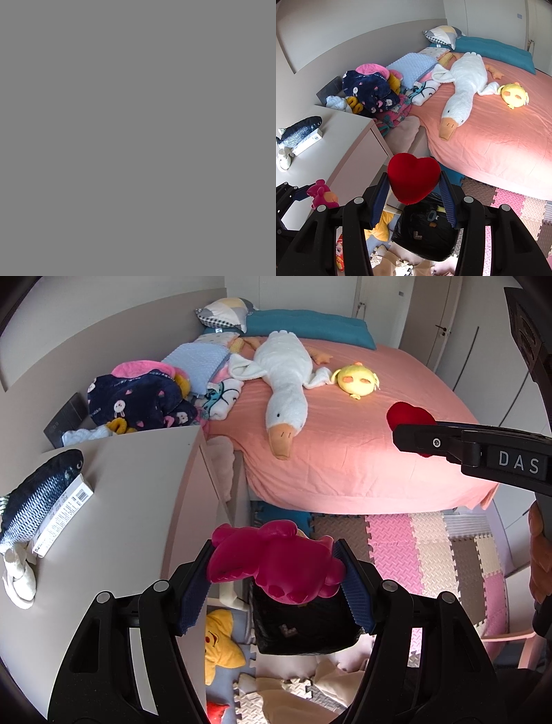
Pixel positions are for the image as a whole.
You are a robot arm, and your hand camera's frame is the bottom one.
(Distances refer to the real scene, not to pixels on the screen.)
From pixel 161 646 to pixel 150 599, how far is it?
0.073ft

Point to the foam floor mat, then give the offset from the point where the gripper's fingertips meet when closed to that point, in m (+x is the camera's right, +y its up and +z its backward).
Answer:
[430,547], offset (0.841, -0.254, -0.792)

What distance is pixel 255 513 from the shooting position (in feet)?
3.425

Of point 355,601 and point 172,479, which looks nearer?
point 355,601

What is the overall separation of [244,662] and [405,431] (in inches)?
36.50

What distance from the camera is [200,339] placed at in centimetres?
108.4

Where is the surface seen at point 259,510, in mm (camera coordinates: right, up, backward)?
(-88, -75, -1052)

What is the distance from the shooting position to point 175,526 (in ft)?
0.678

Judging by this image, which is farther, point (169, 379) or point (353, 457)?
point (353, 457)

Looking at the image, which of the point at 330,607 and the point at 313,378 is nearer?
the point at 330,607

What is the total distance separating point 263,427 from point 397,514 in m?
0.851

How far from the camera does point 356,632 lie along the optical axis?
21.86 inches

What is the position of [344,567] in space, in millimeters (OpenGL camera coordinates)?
(31, -34, -93)

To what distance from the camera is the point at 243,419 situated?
0.698 m

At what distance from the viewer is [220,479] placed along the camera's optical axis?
57.3cm

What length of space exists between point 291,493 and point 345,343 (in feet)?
4.631

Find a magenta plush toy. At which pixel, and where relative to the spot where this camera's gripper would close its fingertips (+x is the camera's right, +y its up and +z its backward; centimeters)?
(276, 565), offset (0.0, 0.5, 4.3)

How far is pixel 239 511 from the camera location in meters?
0.645

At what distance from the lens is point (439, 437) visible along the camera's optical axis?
89mm
